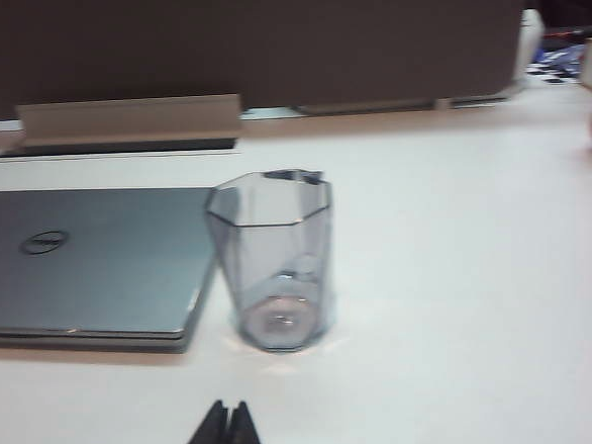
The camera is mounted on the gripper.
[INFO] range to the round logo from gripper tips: 15.2 in
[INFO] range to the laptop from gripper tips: 12.3 in
